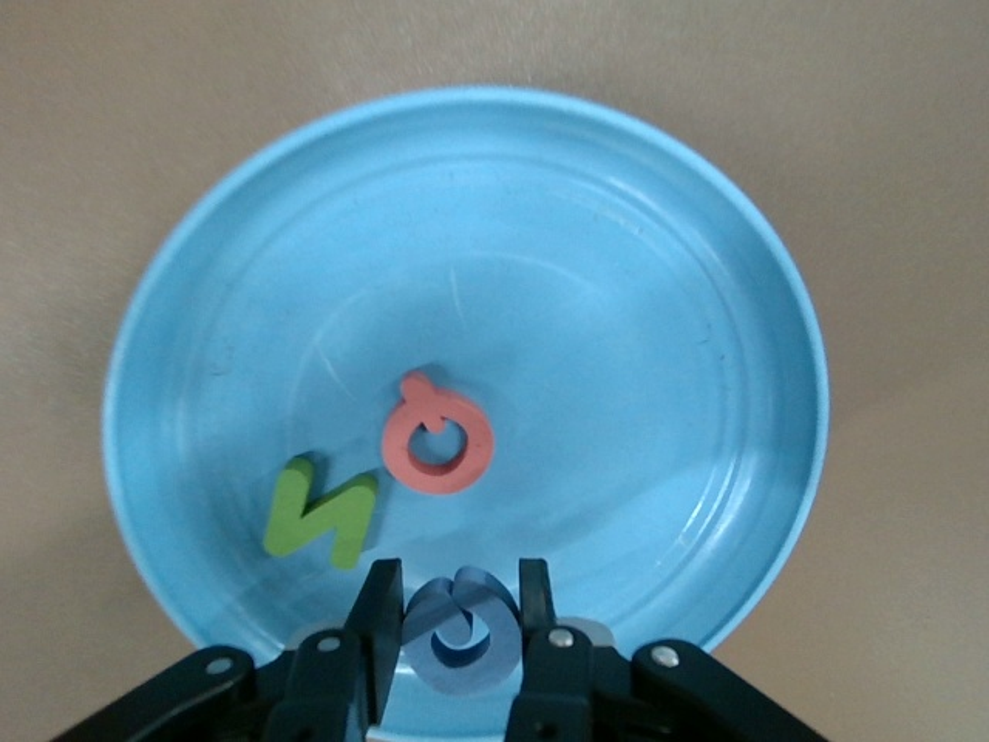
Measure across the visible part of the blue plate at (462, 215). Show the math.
Real span ≈ 18.6 cm
Edges: (108, 379), (826, 367)
Apparent span = √((826 - 108)² + (379 - 367)²) = 718 px
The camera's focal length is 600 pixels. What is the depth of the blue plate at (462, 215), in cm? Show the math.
Depth = focal length × real span / apparent span = 600 × 18.6 / 718 = 15.5 cm
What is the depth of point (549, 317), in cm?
17.5
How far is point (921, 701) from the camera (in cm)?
24.8
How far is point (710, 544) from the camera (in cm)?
19.7
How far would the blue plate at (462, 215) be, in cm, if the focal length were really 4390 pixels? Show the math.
Depth = focal length × real span / apparent span = 4390 × 18.6 / 718 = 113.7 cm
